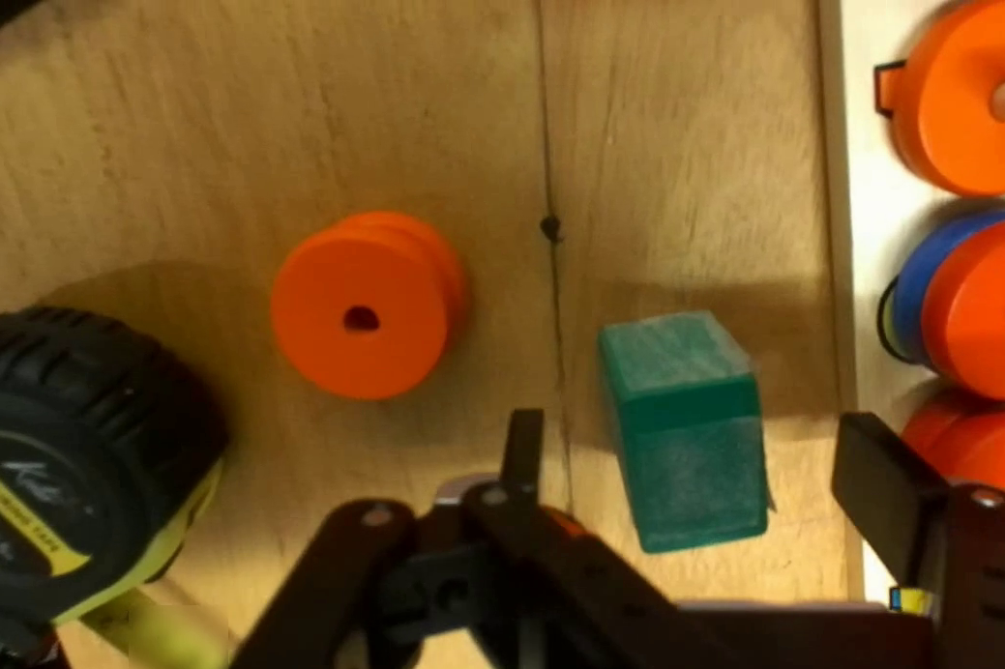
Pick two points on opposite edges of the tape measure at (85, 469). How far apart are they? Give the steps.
Real span ≈ 6.5 cm
Edge pixels: (85, 310), (85, 612)
Span in pixels = 612 - 310 = 302 px
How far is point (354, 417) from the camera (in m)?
0.18
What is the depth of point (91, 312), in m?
0.15
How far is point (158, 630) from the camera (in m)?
0.18
